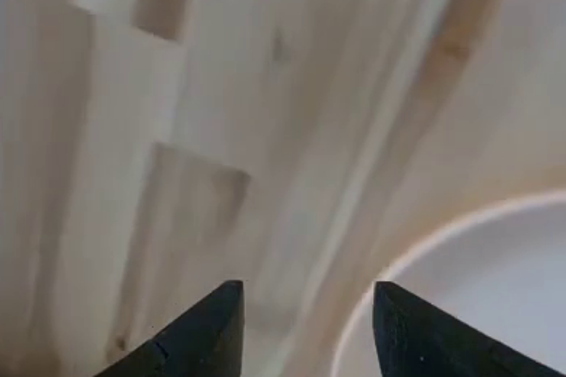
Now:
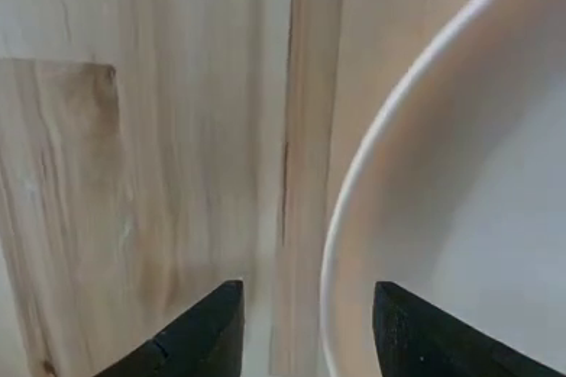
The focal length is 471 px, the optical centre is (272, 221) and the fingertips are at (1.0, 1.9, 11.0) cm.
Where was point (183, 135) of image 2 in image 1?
[279, 225]
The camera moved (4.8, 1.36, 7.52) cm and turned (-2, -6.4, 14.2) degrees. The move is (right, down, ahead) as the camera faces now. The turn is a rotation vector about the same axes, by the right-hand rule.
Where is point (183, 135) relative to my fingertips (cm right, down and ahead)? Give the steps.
Match in image 1: (279, 225)
Lens distortion: small
Without the rotation = (279, 225) rotated by (2, 6.4, -14.2) degrees = (330, 200)
Parallax in x = 330 - 183 = 147 px
Pixels from centre = 330 - 272 = 58 px
Depth = (focal length · move right - pixels from centre · move ahead) / parallax = (471 · 4.8 - 58 · 7.52) / 147 = (2260.8 - 436.16) / 147 = 1824.64 / 147 = 12.4 cm
Right of the camera = (x - centre x) · depth / focal length = (183 - 272) · 12.4 / 471 = -2.3 cm
Down from the camera = (y - centre y) · depth / focal length = (135 - 221) · 12.4 / 471 = -2.3 cm
From the fingertips = (right, down, depth) - fingertips = (-2.3, -2.3, 12.4) - (1.0, 1.9, 11.0) = (-3.3, -4.2, 1.4) cm
Would closing now pinch that exact spot? no
